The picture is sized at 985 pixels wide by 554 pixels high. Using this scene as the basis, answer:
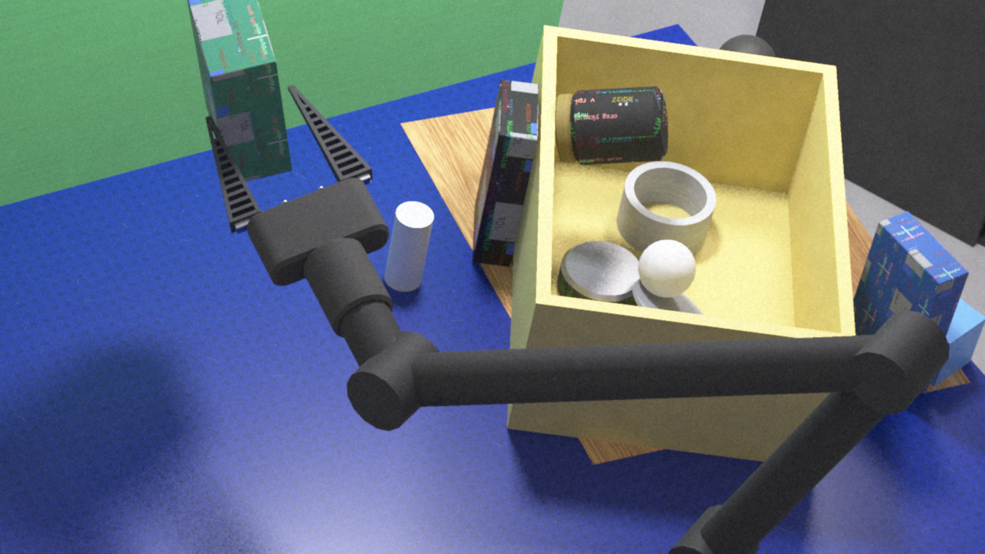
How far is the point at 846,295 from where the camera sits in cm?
300.2

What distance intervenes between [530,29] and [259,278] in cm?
73.5

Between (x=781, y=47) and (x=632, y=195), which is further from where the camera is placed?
(x=781, y=47)

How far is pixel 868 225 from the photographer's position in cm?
473.2

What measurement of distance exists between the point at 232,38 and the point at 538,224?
1.235ft

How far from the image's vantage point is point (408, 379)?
265.0cm

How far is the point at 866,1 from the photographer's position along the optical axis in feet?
15.064

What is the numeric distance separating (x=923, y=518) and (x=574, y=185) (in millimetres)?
527

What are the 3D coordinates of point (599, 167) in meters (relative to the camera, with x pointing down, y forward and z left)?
(-0.114, 3.331, -0.112)

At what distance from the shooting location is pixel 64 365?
3018 millimetres

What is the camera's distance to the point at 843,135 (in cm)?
475.3

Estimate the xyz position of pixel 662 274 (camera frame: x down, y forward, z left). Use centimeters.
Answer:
(-0.3, 311.6, -16.6)

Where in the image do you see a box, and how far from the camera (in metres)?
(505, 172), 3.117 metres

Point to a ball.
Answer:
(666, 268)

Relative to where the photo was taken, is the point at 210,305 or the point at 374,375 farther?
the point at 210,305

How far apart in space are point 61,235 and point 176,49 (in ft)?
1.288

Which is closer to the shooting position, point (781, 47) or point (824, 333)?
point (824, 333)

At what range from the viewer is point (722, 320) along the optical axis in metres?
2.952

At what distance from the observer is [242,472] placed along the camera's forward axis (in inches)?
116.37
